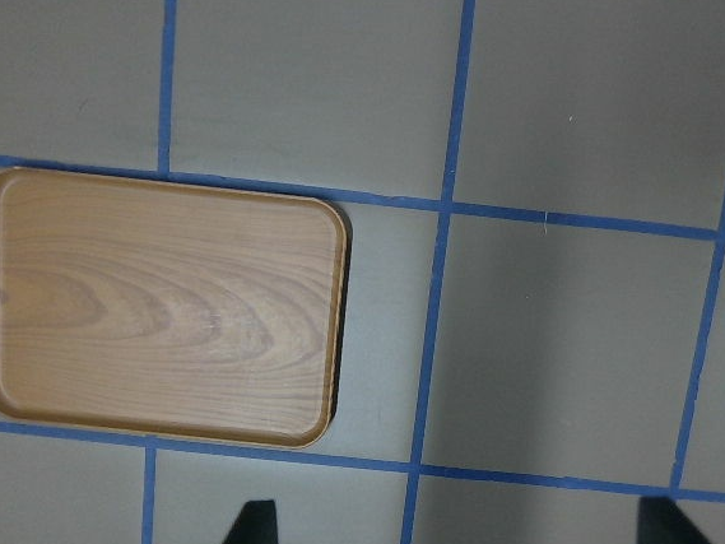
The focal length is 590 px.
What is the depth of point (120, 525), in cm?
55.0
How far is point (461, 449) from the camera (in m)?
0.54
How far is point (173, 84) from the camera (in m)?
0.49
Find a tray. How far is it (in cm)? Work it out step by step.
Pixel: (167, 307)
Edge pixels: (151, 431), (176, 185)
Span in pixels = sqrt((176 - 151)^2 + (431 - 185)^2) = 247 px
Actual span: about 22.2 cm
Depth = focal length * actual span / span in pixels = 590 * 22.2 / 247 = 53.0 cm
